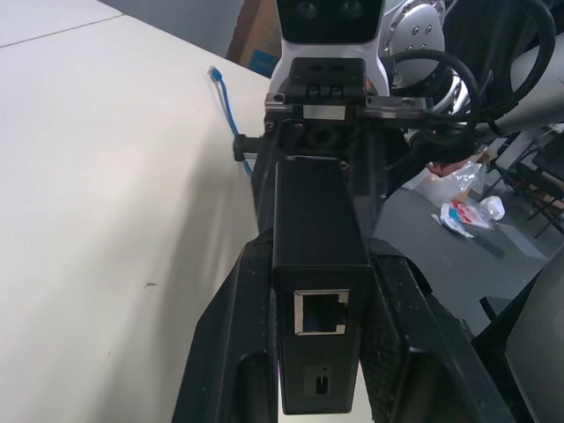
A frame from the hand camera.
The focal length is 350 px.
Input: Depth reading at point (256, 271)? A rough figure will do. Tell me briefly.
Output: Estimated at 7 cm.
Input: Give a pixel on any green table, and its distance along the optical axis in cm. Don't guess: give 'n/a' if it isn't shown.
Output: n/a
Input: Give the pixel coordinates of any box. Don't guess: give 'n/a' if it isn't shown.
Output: (316, 308)
